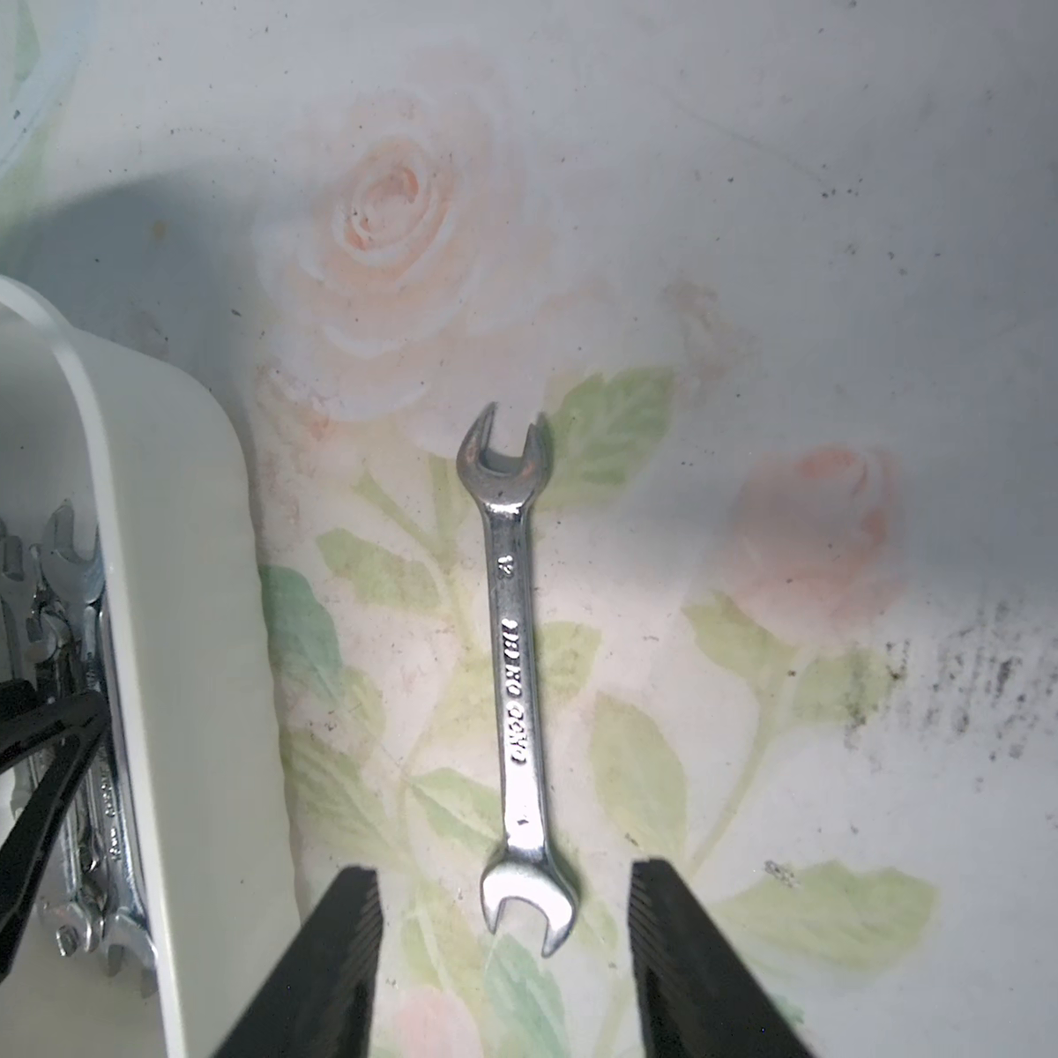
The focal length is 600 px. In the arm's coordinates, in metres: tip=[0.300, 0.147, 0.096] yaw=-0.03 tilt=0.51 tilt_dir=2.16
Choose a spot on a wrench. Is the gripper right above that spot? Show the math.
Wrench: pixel (501, 479)
Where the gripper would land: (581, 712)
Gap right in the picture ≈ -0.023 m
Gap up in the picture ≈ 0.064 m
Picture right, in the arm's axes = (cos(yaw), sin(yaw)) = (cos(-0.03), sin(-0.03)) = (1.000, -0.030)
Picture up, in the arm's axes = (-sin(yaw), cos(yaw)) = (0.030, 1.000)
Move = gap right * picture right + gap up * picture up = -0.023 * (1.000, -0.030) + 0.064 * (0.030, 1.000) = (-0.021, 0.065) m
New position = tip + move = (0.300, 0.147) + (-0.021, 0.065) = (0.279, 0.212) m
Distance to move = sqrt((-0.021)^2 + 0.065^2) = 0.068 m
Lined up (within 0.02 m)? 0.068 >= 0.02, so no
